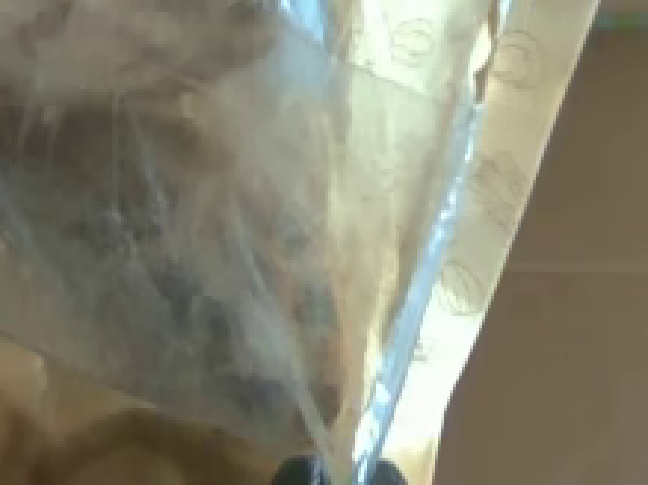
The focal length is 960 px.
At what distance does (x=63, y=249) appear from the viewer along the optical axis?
0.093m

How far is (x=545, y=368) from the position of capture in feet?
2.264

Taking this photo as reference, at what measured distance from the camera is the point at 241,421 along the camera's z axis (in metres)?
0.087

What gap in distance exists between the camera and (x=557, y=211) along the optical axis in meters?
0.716

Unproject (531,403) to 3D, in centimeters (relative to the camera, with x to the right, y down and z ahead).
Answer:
(14.6, 11.2, 68.7)

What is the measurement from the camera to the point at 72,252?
9.3 centimetres

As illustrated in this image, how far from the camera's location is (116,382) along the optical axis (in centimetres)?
9.3

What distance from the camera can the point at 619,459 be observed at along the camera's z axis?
0.658 meters

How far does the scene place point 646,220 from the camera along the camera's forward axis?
2.274ft

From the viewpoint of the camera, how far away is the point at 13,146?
9.5 cm
